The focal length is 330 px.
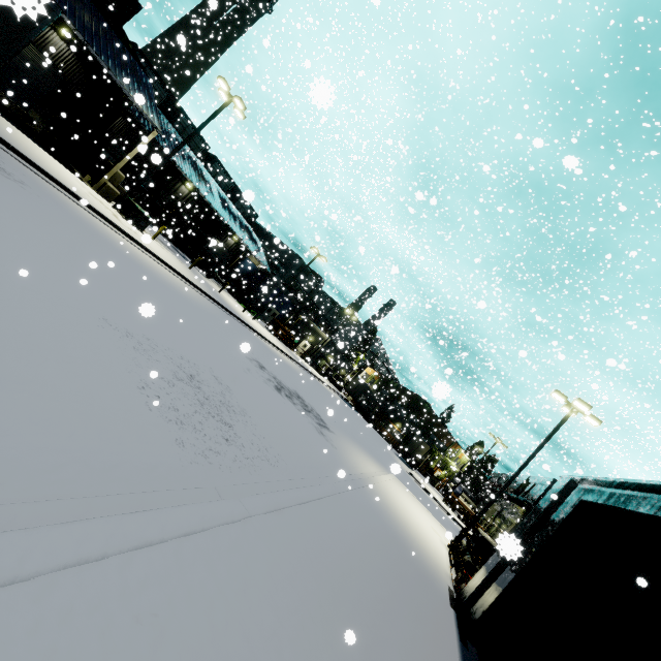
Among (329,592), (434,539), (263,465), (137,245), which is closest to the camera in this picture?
(329,592)

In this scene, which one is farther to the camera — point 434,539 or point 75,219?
point 434,539

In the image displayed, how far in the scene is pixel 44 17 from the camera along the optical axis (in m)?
9.70

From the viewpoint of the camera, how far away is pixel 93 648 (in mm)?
2152

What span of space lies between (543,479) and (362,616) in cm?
4607

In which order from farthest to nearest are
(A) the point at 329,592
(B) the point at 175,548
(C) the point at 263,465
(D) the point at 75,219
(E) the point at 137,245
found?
(E) the point at 137,245
(D) the point at 75,219
(C) the point at 263,465
(A) the point at 329,592
(B) the point at 175,548

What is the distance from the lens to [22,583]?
6.98ft

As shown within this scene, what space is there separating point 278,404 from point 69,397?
956 centimetres

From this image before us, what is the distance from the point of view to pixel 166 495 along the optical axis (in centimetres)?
411

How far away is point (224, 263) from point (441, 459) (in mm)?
47747

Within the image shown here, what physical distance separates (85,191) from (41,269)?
42.7 ft

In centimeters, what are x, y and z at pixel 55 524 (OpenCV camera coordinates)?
(-213, 150, 256)

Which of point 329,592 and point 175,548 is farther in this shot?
point 329,592

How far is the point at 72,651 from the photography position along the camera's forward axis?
2059 millimetres

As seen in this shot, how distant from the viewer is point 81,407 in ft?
14.0

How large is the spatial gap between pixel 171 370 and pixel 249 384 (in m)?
4.86

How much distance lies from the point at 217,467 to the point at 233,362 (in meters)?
7.90

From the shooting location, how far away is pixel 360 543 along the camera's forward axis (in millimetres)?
7445

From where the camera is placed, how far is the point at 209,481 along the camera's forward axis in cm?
521

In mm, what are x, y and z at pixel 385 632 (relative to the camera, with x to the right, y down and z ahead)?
(868, 4745, 5191)

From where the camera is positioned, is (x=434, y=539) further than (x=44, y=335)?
Yes

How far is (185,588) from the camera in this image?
3035 millimetres

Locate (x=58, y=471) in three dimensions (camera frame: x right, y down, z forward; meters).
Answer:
(-2.71, 1.40, 3.29)
